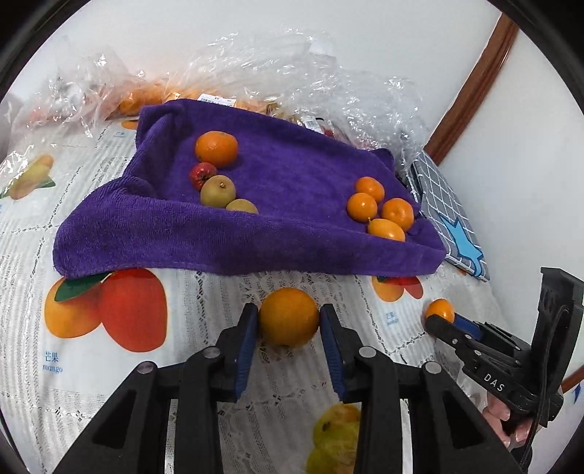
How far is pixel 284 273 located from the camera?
0.157 metres

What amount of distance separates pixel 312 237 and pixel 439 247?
0.197 m

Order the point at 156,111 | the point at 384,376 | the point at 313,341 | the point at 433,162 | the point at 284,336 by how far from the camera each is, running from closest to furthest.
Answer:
the point at 384,376 < the point at 284,336 < the point at 313,341 < the point at 156,111 < the point at 433,162

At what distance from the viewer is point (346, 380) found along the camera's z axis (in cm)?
6.9

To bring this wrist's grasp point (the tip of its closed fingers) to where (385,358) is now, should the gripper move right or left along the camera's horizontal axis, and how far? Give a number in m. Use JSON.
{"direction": "right", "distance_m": 0.037}

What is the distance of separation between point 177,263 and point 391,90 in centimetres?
37.3

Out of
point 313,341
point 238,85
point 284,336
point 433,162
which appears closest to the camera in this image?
point 284,336

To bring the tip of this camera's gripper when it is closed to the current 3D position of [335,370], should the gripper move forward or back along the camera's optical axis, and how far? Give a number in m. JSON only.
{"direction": "back", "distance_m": 0.054}

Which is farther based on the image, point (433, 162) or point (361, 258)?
point (433, 162)

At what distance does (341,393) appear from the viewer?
6.7 cm

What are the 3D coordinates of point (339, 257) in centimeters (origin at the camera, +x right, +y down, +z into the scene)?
(3.7, 0.4, 16.3)

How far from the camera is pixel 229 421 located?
85 mm

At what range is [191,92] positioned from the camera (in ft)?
0.804

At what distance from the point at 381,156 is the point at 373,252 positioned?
0.265 metres

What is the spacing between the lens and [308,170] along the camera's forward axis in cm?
26.4

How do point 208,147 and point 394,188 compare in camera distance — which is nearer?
point 208,147

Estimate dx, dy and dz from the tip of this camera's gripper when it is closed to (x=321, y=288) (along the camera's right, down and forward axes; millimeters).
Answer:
(24, -8, 31)

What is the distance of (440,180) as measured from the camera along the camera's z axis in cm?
42.2

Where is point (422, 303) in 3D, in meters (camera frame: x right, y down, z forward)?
(0.142, 0.054, 0.204)

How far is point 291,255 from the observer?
0.487ft

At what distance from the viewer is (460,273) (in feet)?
0.975

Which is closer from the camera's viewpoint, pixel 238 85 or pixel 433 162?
pixel 238 85

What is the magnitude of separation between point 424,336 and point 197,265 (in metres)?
0.205

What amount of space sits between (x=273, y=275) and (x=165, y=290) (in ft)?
0.236

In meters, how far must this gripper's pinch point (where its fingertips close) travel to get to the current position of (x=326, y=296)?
0.040

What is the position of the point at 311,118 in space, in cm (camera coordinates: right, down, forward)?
(3.6, -21.7, 31.5)

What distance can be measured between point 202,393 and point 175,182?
0.164m
